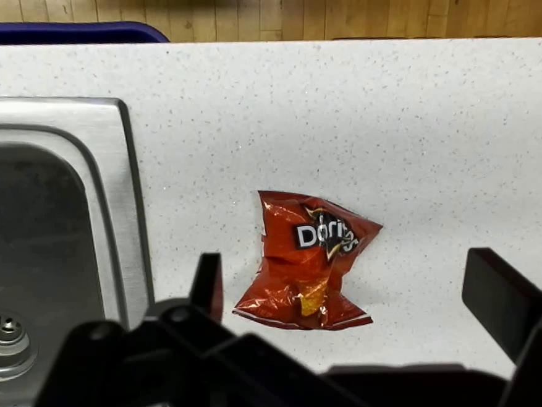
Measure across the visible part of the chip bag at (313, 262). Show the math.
Real size ≈ 11.9 cm
Edges: (300, 329), (326, 200)
Size in the image = sqrt((326 - 300)^2 + (329 - 200)^2) = 132 px
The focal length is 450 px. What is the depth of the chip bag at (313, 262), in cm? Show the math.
Distance from the camera = focal length * real size / size in the image = 450 * 11.9 / 132 = 40.6 cm
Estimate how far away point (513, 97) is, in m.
0.43
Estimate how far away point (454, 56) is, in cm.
41.2
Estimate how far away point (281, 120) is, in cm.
40.9
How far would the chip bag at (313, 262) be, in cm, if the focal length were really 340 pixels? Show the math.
Distance from the camera = focal length * real size / size in the image = 340 * 11.9 / 132 = 30.7 cm
